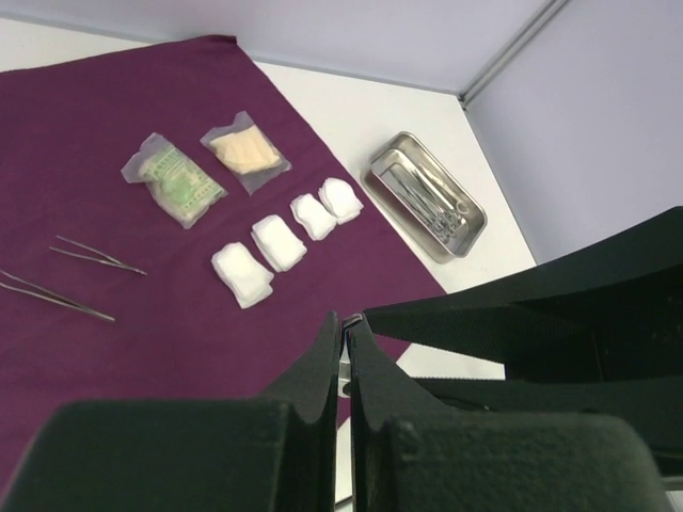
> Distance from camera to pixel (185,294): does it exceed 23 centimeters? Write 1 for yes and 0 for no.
1
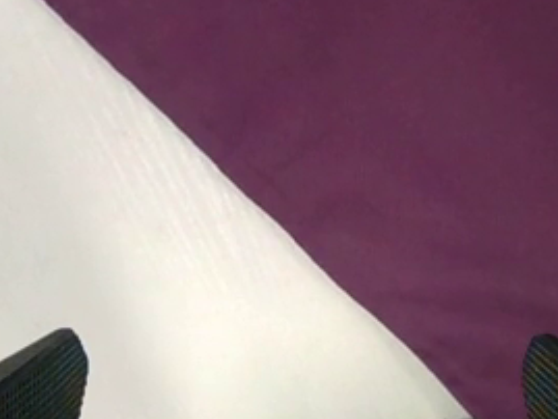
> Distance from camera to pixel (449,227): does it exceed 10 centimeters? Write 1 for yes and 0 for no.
1
